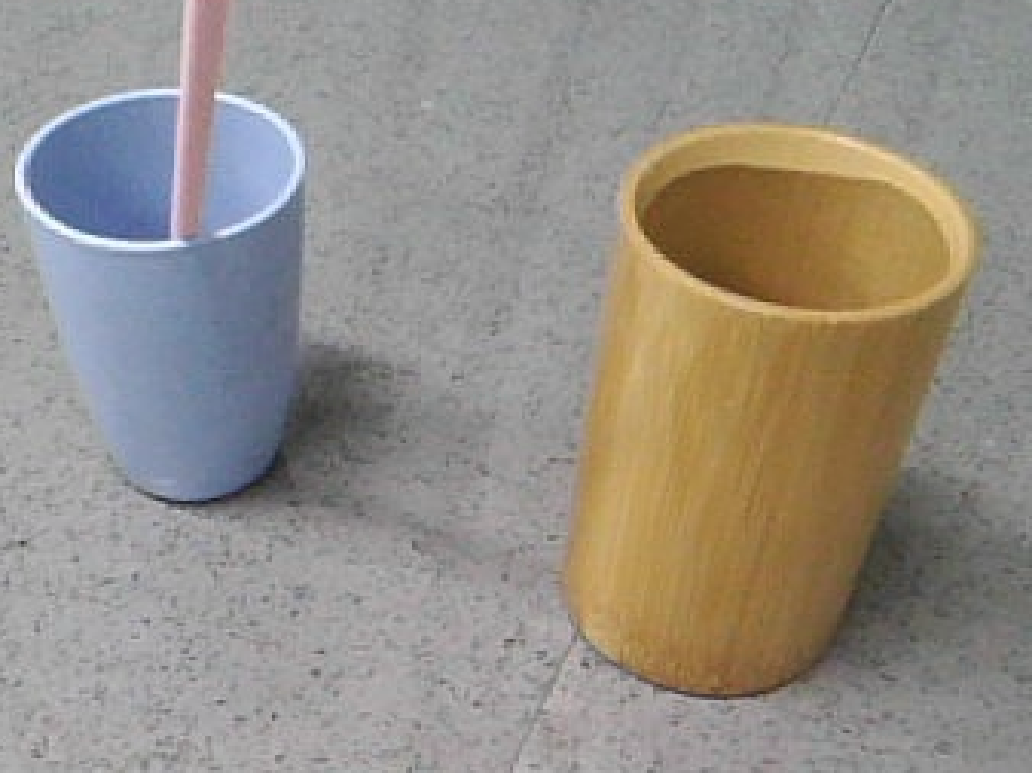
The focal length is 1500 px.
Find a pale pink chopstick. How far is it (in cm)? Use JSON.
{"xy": [206, 1], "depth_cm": 29.7}
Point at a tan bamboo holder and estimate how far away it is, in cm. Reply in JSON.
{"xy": [789, 270], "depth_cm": 39.8}
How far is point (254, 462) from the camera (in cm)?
46.4
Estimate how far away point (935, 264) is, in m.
0.356
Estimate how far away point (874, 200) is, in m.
0.374
